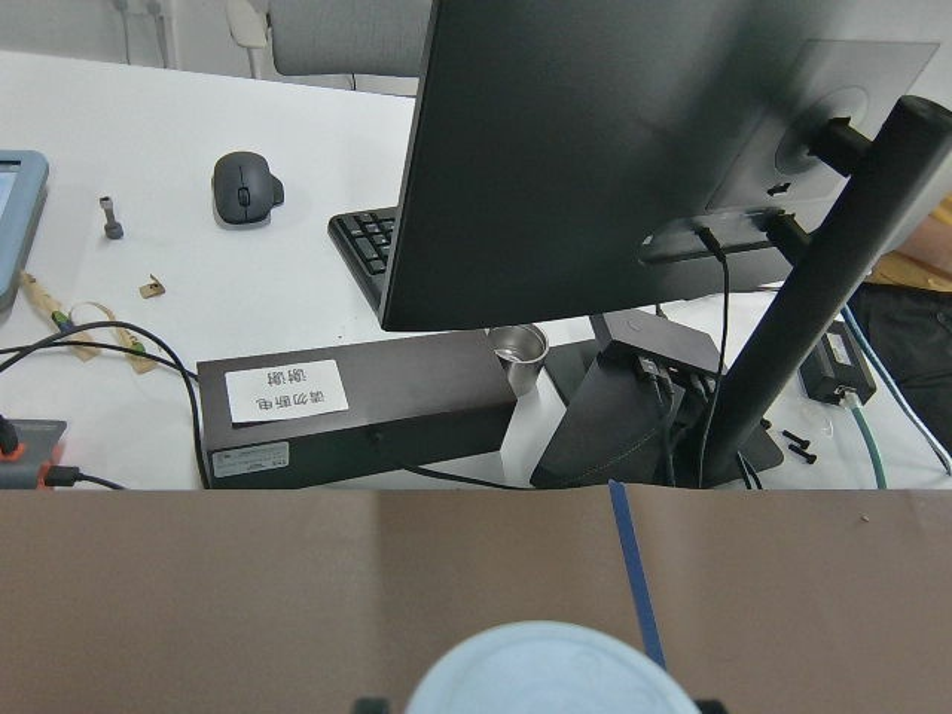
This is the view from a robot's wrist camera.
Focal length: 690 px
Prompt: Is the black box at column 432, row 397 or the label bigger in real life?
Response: black box

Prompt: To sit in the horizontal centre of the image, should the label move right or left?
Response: right

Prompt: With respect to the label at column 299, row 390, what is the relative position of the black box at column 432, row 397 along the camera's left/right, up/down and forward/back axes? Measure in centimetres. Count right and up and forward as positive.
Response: [+9.5, -0.7, +1.8]

